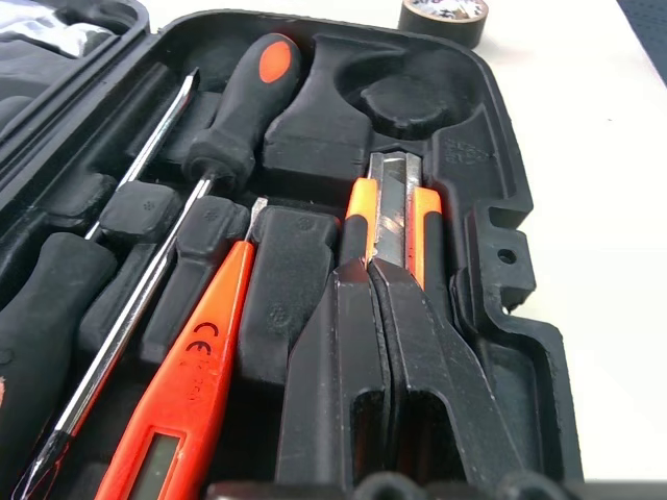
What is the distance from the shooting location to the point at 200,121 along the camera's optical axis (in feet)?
0.51

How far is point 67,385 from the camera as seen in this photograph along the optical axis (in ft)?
0.32

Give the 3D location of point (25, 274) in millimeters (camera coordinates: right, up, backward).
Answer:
(-81, -6, -108)

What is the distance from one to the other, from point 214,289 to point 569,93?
222 millimetres

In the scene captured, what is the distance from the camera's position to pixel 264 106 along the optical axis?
0.490 ft

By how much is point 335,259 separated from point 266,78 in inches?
3.31

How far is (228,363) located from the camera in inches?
3.63

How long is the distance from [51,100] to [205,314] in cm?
10.2

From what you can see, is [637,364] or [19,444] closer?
[19,444]

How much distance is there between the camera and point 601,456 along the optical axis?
0.11 meters

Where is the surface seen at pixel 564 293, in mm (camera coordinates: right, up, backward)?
(79, -14, -140)

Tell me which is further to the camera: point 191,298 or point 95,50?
point 95,50

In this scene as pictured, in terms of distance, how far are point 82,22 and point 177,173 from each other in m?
0.11

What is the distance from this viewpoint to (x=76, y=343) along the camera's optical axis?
9.9 cm

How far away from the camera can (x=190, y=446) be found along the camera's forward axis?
79 millimetres

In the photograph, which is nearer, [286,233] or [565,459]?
[565,459]

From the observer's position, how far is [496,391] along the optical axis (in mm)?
87
